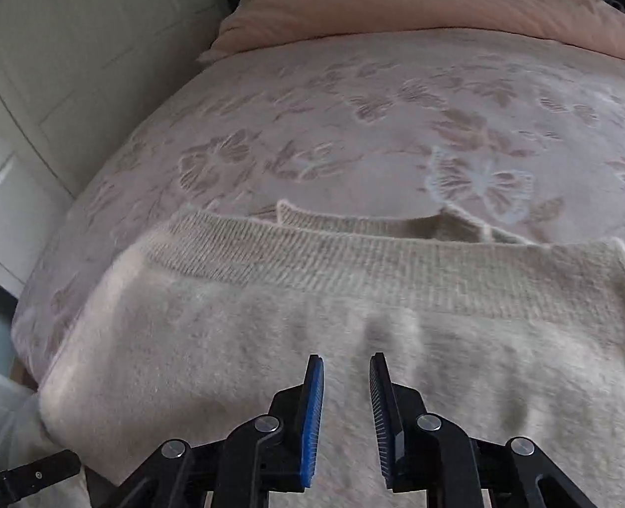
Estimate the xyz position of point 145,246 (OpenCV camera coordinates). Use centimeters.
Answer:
(-15.4, -1.1, 25.5)

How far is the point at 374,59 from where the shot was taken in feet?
1.55

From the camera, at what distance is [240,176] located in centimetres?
28.9

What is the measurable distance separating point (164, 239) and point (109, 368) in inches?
4.78

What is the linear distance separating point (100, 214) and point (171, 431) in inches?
13.35

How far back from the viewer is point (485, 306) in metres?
0.15

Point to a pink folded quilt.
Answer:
[444,5]

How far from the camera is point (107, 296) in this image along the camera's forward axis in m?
0.23

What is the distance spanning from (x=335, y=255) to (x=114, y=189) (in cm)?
38.9

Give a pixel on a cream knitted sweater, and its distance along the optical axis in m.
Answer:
[369, 343], 0.151 m

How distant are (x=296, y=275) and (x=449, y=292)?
0.309ft

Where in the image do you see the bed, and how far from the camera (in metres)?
(394, 105), 0.327 metres

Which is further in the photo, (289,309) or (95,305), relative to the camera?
(95,305)

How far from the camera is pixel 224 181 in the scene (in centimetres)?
29.4

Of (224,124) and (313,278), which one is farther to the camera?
(224,124)

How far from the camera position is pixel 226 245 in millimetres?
228

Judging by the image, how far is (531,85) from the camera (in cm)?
32.8

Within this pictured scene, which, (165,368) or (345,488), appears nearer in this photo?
(345,488)

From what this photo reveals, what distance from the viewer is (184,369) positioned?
170 mm

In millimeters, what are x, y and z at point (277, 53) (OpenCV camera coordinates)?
(-102, -516, 664)
